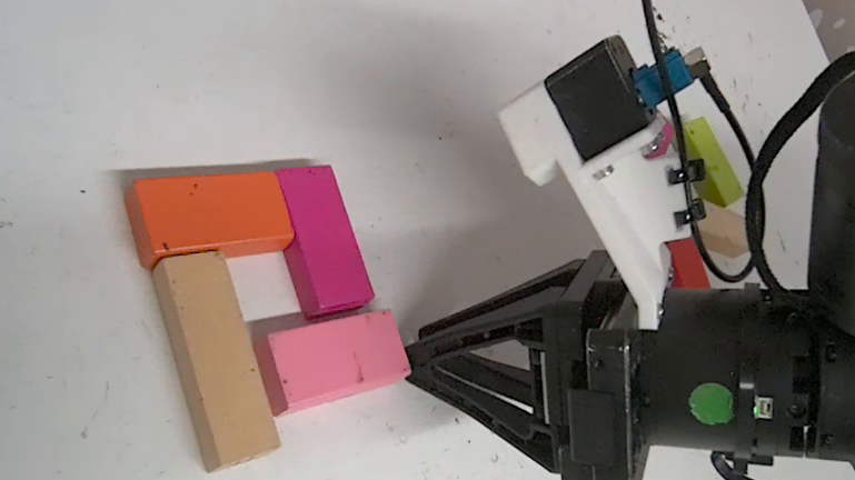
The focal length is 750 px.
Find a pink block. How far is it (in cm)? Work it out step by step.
Location: (332, 283)
Opposite edges: (295, 169), (341, 311)
Size in the image = sqrt((341 - 295)^2 + (311 - 169)^2) = 149 px
Actual size ≈ 6.1 cm
Distance = focal length * actual size / size in the image = 750 * 6.1 / 149 = 30.7 cm
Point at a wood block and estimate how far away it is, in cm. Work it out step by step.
Location: (199, 302)
Opposite edges: (186, 255), (244, 460)
Size in the image = sqrt((244 - 186)^2 + (460 - 255)^2) = 213 px
Actual size ≈ 7.5 cm
Distance = focal length * actual size / size in the image = 750 * 7.5 / 213 = 26.4 cm
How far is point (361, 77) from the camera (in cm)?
38.2
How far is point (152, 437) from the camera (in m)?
0.267
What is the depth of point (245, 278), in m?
0.308
